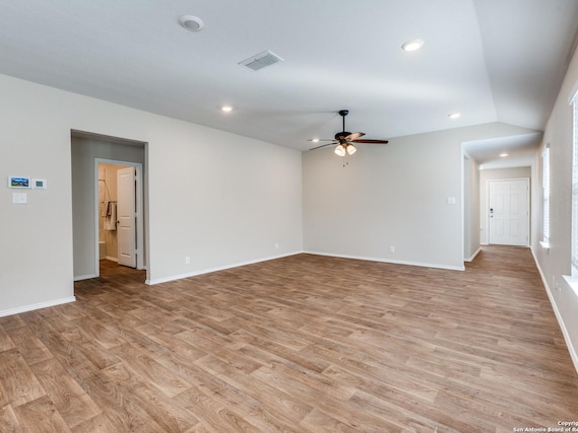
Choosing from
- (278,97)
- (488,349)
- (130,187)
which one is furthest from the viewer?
(130,187)

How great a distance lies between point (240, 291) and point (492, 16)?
3.96 m

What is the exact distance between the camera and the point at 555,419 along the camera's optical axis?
1761mm

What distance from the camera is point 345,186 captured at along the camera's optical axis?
7.13 m

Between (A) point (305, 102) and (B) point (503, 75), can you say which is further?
(A) point (305, 102)

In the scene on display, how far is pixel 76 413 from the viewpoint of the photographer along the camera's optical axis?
5.65 ft

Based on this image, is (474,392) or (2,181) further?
(2,181)

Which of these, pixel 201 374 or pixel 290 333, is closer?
pixel 201 374

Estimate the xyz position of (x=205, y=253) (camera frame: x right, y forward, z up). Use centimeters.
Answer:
(-158, 550, -69)

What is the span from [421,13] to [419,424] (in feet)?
9.04

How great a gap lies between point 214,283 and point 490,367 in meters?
3.66

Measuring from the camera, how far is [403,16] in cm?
228

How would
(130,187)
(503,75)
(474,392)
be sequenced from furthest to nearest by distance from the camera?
(130,187) > (503,75) > (474,392)

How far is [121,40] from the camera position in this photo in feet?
8.42

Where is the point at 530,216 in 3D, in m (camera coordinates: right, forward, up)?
(6.94, 8.85, 0.00)

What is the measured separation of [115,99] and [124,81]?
772 mm

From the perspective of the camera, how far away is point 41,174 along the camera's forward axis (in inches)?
139

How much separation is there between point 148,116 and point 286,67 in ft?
8.76

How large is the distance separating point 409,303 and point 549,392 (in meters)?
1.81

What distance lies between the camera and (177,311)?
345 centimetres

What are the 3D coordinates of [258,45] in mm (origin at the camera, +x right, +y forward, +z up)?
(-282, 2669, 1558)

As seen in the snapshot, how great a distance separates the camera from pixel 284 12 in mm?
2231

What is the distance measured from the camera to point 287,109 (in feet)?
14.7
